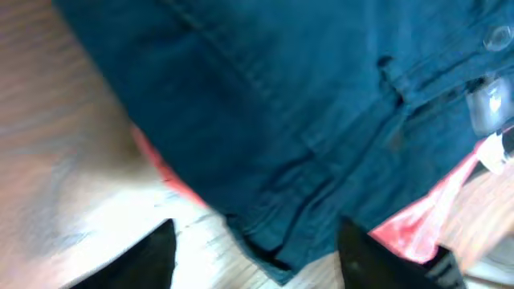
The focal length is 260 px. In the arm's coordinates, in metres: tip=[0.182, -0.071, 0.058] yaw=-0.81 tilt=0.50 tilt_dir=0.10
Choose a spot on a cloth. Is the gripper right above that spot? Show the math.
Cloth: pixel (291, 97)
Going straight down, the gripper lands at: (231, 211)
Offset right in the image: about 0.029 m
Offset up in the image: about 0.057 m
Image right, in the arm's axes = (cos(yaw), sin(yaw)) = (cos(-0.81), sin(-0.81)) = (0.689, -0.724)
Image up, in the arm's axes = (-sin(yaw), cos(yaw)) = (0.724, 0.689)
Move = offset right * image right + offset up * image up = 0.029 * (0.689, -0.724) + 0.057 * (0.724, 0.689) = (0.061, 0.018) m
Target = tip + move = (0.182, -0.071) + (0.061, 0.018) = (0.243, -0.053) m
Length of the move = sqrt(0.061^2 + 0.018^2) = 0.064 m
Lined up (within 0.02 m)? 0.064 >= 0.02, so no
